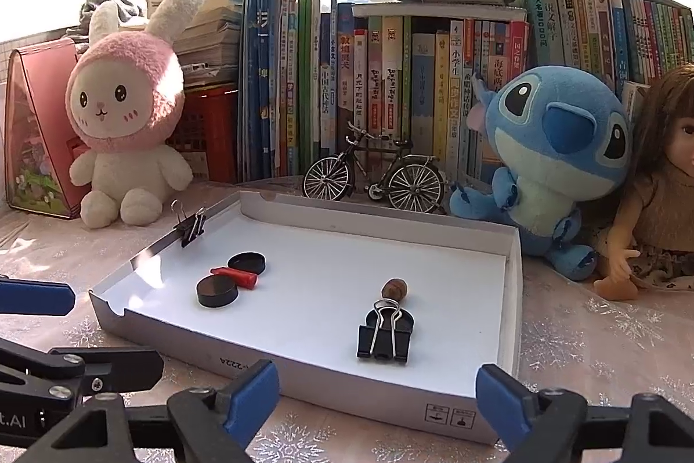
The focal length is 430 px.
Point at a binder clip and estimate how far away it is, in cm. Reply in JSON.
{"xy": [385, 335], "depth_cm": 27.9}
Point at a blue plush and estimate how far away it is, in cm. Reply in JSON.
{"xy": [555, 128], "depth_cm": 33.6}
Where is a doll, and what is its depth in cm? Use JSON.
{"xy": [678, 222], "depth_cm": 35.1}
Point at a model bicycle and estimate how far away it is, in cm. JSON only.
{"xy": [414, 183], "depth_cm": 49.9}
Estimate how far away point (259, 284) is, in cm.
35.2
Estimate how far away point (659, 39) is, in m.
0.400
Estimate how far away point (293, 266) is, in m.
0.381
